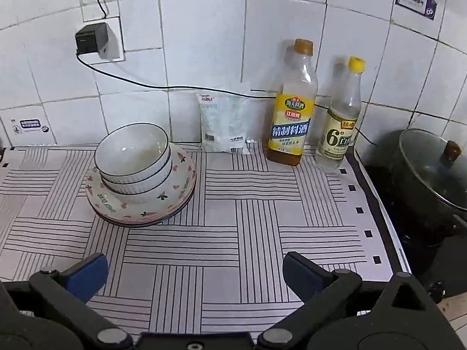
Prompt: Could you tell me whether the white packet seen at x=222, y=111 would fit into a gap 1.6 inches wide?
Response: No.

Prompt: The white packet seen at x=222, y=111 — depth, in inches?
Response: Close to 21.1 inches.

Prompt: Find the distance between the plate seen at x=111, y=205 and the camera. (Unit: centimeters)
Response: Its depth is about 47.8 centimeters.

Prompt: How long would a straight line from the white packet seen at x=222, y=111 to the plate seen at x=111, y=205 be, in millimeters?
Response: Best guess: 279 millimeters.

